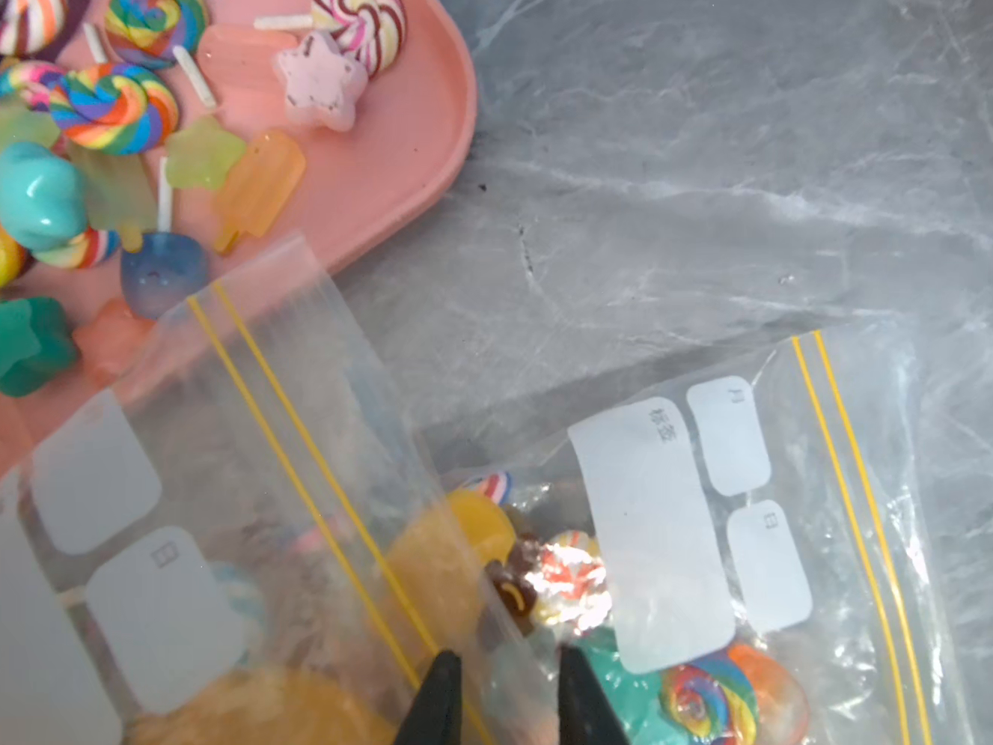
Query: How far should you strafe to line up with the pink tray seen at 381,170? No need to be exact. Spell it out.
Result: left by four centimetres
Query: Gripper needs to face the ziploc bag seen at 147,654. What's the shift across and up/down? No need to be exact. Spell it out.
Result: left by six centimetres / up by one centimetre
Query: how much further forward from the jaw tips to the pink tray
No need to be exact. Spell it out.
Result: nine centimetres
Query: up or down, gripper frame, gripper line to the pink tray, how far
No need to be exact. Spell it out.
Result: up by eight centimetres
